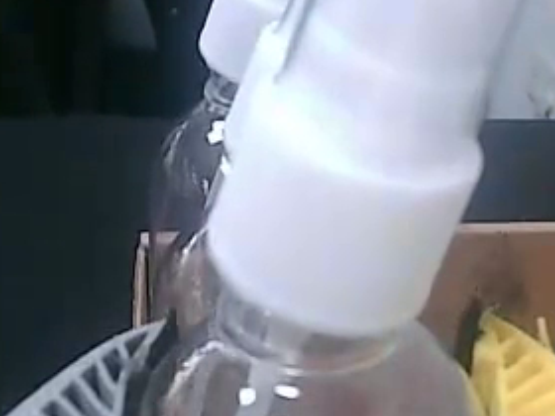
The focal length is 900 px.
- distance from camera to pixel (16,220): 35.4 centimeters
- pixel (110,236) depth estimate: 34.8 centimeters
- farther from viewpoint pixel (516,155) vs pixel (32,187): pixel (516,155)
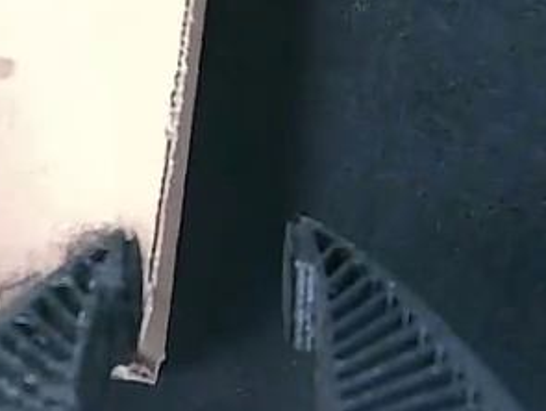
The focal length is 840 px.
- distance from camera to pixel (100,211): 21.1 centimeters
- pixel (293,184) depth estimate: 21.4 centimeters
